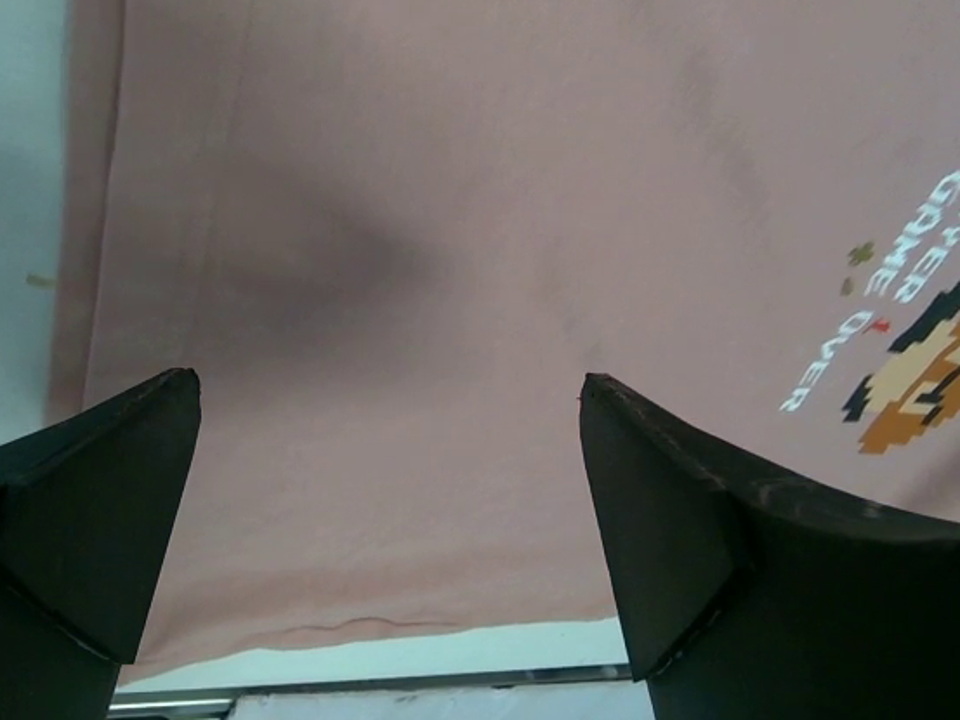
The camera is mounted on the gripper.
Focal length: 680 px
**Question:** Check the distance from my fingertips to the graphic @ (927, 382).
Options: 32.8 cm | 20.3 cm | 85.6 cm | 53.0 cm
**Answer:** 32.8 cm

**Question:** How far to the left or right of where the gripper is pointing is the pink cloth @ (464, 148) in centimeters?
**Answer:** 2.0 cm right.

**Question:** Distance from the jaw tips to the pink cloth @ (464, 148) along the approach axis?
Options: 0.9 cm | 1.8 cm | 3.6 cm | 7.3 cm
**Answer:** 7.3 cm

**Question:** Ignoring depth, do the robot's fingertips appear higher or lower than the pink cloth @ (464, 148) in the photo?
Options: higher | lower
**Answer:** lower

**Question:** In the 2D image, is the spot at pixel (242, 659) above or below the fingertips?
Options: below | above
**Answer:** below

